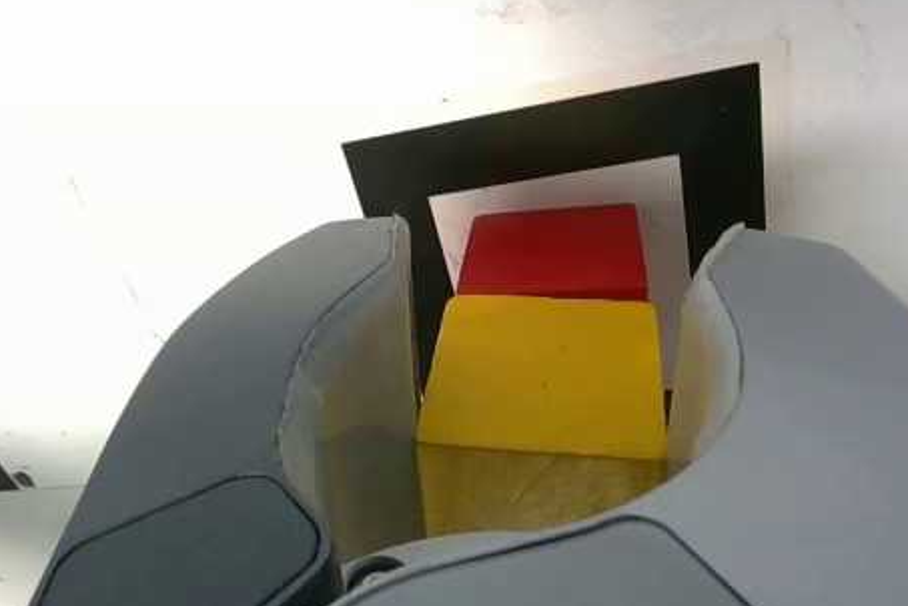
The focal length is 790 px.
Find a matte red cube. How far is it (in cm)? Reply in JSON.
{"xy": [578, 251], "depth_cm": 17.4}
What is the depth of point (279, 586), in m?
0.066
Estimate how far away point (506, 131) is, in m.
0.187
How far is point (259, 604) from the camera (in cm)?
6.5
